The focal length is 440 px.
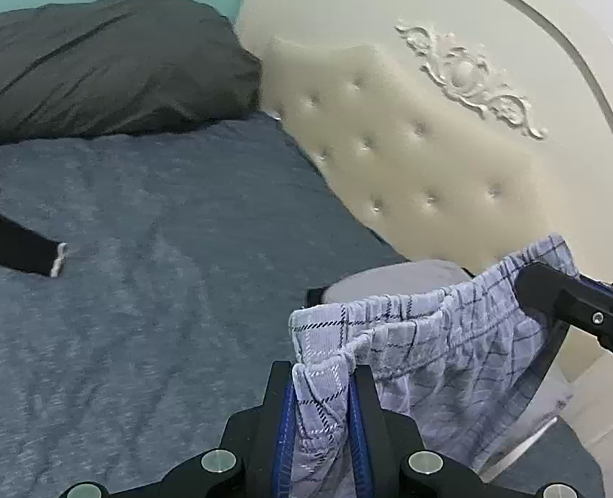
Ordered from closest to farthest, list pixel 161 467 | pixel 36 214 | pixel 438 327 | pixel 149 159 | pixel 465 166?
pixel 438 327 → pixel 161 467 → pixel 36 214 → pixel 465 166 → pixel 149 159

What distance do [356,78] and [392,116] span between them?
0.14 m

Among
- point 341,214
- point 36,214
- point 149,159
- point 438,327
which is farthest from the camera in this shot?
point 341,214

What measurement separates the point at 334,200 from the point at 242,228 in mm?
262

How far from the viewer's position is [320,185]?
1.03 meters

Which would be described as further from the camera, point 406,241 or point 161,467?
point 406,241

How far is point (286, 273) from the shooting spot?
2.638 ft

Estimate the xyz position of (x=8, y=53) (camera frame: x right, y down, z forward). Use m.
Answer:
(-0.607, -0.398, 0.687)

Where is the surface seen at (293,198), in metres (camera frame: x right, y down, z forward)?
(-0.029, -0.109, 0.966)

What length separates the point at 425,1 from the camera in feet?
2.58

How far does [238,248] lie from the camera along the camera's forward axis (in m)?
0.81

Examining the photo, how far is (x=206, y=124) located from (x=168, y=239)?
15.93 inches

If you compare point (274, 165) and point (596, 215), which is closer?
point (596, 215)

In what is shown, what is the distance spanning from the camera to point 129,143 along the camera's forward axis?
2.971ft

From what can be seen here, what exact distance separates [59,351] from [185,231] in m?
0.34

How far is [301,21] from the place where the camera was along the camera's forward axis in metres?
1.04

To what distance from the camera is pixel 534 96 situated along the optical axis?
675 mm

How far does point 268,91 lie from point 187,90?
28.8 cm

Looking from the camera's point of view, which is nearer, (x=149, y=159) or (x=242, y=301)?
(x=242, y=301)

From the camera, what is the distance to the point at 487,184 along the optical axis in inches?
30.14

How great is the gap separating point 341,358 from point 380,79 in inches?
34.81

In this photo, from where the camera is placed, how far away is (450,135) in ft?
2.63

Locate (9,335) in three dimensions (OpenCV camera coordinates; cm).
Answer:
(-40.3, 11.5, 49.4)
